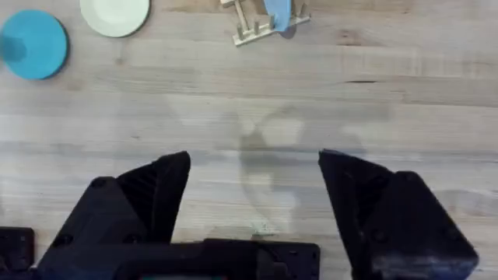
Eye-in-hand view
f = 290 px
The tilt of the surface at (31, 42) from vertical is 89°.
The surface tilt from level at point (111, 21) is 5°.
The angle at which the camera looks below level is 86°.
